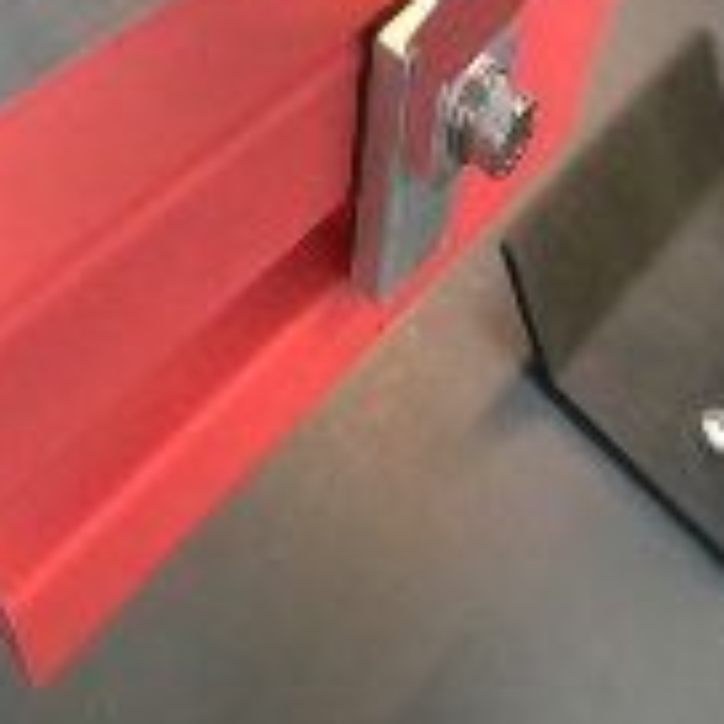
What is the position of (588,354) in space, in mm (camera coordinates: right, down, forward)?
(75, -2, 288)

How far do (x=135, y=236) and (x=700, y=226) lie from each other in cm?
26.6

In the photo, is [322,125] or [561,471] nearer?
[322,125]

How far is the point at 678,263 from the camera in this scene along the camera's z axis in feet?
1.01

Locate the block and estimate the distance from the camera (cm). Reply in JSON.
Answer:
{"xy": [119, 279], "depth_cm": 10.1}

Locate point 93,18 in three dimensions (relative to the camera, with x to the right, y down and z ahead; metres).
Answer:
(-0.100, -0.096, 0.300)

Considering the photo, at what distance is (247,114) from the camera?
0.363 feet

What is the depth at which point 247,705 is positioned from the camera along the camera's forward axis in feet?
0.77

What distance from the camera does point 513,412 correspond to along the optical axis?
0.933 feet

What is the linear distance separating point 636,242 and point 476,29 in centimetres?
20.0

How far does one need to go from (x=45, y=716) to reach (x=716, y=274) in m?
0.25

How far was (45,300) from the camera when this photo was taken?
9.3 centimetres

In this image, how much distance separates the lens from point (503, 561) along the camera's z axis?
0.850ft

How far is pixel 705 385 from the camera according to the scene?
0.28 metres

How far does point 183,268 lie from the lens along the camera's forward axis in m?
0.11

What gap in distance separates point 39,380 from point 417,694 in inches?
6.53
